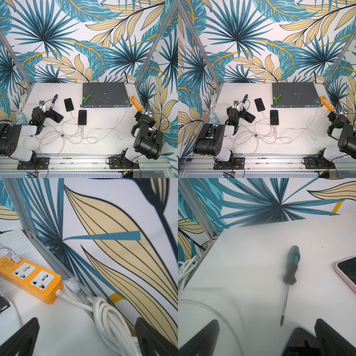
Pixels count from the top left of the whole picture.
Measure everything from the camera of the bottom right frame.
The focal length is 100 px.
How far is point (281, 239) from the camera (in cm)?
31.5
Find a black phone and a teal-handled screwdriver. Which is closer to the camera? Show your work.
Black phone: pixel (301, 339), depth ≈ 13.7 cm
Teal-handled screwdriver: pixel (291, 264), depth ≈ 20.9 cm
Depths: 13.7 < 20.9
Answer: black phone
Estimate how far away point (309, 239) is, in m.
0.293
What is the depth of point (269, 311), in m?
0.178
